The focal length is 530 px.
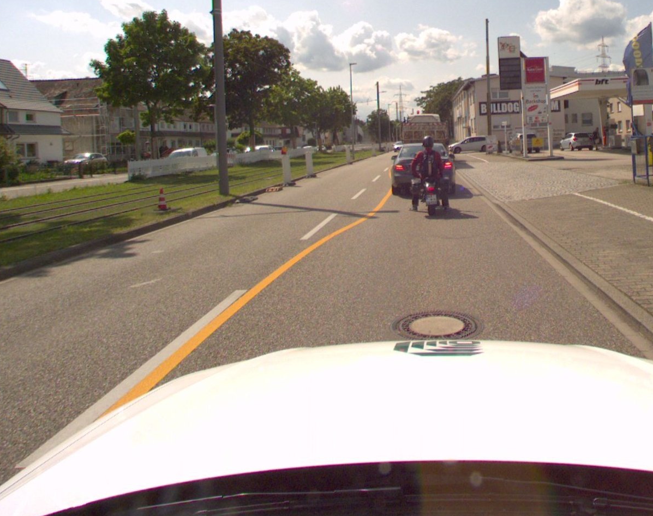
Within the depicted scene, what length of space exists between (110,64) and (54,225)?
20.4 metres

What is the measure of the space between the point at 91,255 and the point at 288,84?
57219 millimetres

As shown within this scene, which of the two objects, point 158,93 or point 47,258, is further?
point 158,93

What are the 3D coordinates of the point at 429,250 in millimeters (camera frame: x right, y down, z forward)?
(1465, -95, 7454)

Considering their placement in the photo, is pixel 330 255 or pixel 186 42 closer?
pixel 330 255

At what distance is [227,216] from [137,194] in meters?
10.0

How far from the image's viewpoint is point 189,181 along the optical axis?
28693mm

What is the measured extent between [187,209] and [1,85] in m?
44.7

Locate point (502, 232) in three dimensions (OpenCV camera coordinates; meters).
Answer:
(2.92, -0.38, 8.52)

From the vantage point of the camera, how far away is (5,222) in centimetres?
1503

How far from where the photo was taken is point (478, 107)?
52.1m

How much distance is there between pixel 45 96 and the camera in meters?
58.8

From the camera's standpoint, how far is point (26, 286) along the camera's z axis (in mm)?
7530

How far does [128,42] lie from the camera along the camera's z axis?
3114 cm

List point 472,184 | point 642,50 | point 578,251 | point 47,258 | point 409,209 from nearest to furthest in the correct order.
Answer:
1. point 578,251
2. point 47,258
3. point 409,209
4. point 472,184
5. point 642,50

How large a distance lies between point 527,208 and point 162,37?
2758 centimetres

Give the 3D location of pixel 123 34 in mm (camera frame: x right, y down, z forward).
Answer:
(-11011, -12128, 29802)

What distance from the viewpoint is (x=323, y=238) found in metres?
9.19

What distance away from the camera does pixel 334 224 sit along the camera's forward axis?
10.2 meters

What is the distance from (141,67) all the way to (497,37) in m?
20.4

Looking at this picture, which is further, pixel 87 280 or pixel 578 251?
pixel 87 280

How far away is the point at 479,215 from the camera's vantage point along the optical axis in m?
10.4

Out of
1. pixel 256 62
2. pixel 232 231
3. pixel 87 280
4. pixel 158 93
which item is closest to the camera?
pixel 87 280
